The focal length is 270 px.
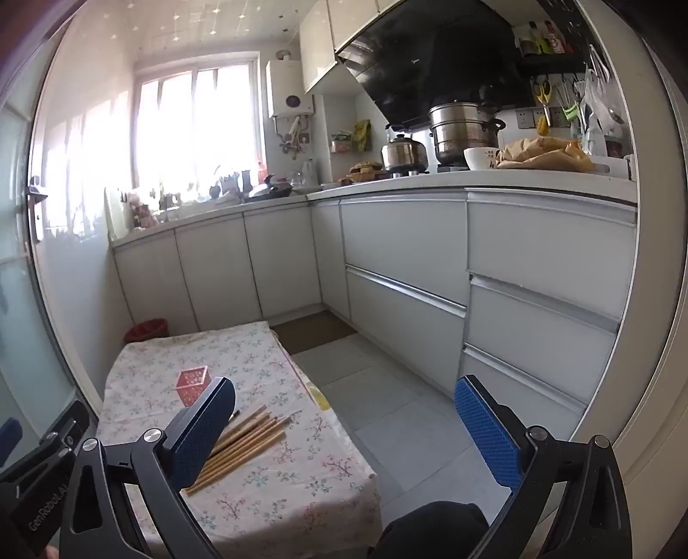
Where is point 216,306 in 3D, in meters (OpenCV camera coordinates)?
(-0.743, 0.024, 1.400)

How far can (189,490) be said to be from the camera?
1.045ft

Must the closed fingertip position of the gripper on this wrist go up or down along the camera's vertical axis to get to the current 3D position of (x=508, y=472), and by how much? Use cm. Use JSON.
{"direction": "down", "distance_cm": 1.7}

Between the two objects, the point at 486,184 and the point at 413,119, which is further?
the point at 413,119

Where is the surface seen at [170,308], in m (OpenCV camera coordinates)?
(-0.984, 0.031, 1.257)

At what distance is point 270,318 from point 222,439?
3.869 feet

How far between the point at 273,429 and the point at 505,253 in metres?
0.630

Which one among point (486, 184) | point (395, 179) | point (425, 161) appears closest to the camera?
point (486, 184)

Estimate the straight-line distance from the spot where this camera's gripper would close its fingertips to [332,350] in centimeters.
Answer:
121.7

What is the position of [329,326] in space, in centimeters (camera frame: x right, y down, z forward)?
(-9.7, 14.1, 158.4)

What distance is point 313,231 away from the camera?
155.1cm

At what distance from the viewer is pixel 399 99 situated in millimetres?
1134

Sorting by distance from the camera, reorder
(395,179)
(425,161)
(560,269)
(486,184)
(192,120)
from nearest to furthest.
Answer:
(560,269) → (486,184) → (395,179) → (425,161) → (192,120)

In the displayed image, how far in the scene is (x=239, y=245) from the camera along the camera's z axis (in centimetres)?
136.8

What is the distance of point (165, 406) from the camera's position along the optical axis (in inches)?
21.04

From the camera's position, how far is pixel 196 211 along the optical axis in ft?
5.203

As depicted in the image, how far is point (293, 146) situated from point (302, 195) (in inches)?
27.65

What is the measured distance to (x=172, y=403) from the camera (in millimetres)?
548

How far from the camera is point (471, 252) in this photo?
611mm

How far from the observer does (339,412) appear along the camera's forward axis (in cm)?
92.2

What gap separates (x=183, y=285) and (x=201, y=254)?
20.0cm

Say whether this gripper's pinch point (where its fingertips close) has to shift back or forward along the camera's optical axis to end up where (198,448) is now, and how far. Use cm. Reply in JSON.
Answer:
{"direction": "back", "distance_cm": 5.9}

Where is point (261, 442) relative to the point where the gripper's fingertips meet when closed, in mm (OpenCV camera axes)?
(-164, 234, 314)

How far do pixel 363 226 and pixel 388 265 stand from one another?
0.206m

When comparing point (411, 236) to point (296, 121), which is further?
point (296, 121)

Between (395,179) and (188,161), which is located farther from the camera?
(188,161)

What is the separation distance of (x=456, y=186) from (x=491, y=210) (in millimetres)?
120
